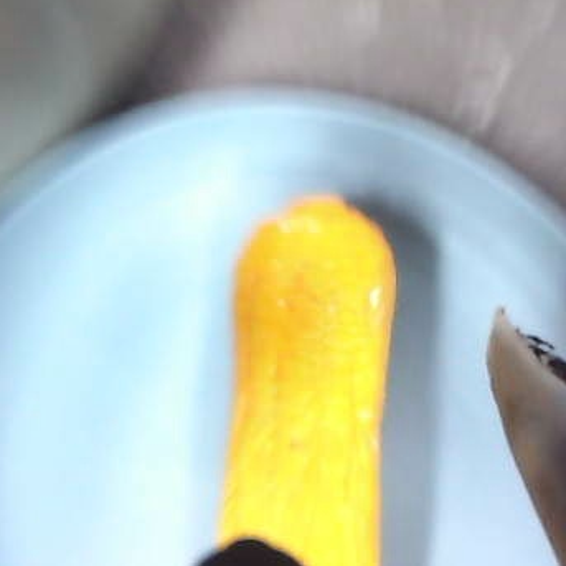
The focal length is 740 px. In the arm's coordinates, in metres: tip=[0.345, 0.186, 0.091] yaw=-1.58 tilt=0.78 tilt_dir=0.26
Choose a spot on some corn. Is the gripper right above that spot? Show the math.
Corn: pixel (309, 372)
Going straight down, the gripper lands at: (274, 376)
Error right in the picture: about 0.008 m
Error up in the picture: about 0.001 m
Picture right, in the arm's axes = (cos(yaw), sin(yaw)) = (cos(-1.58), sin(-1.58)) = (-0.009, -1.000)
Picture up, in the arm's axes = (-sin(yaw), cos(yaw)) = (1.000, -0.009)
Move = error right * picture right + error up * picture up = 0.008 * (-0.009, -1.000) + 0.001 * (1.000, -0.009) = (0.001, -0.008) m
Target = tip + move = (0.345, 0.186) + (0.001, -0.008) = (0.346, 0.178) m
Length of the move = sqrt(0.001^2 + (-0.008)^2) = 0.008 m
Lined up (within 0.02 m)? 0.008 < 0.02, so yes
